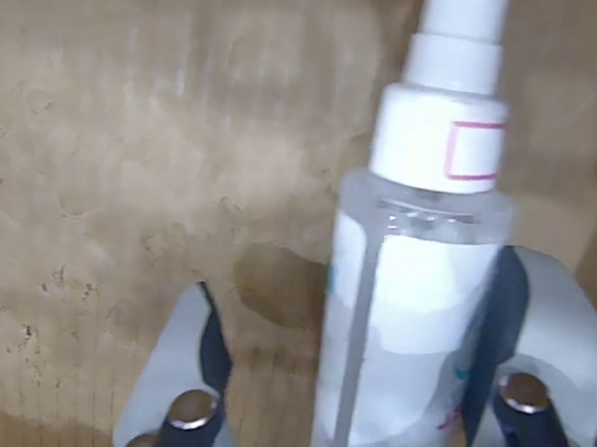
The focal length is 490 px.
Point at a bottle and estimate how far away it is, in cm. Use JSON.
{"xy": [421, 226], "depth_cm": 9.1}
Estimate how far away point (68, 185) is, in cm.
13.2
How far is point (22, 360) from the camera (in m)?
0.158
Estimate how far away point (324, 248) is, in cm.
13.7
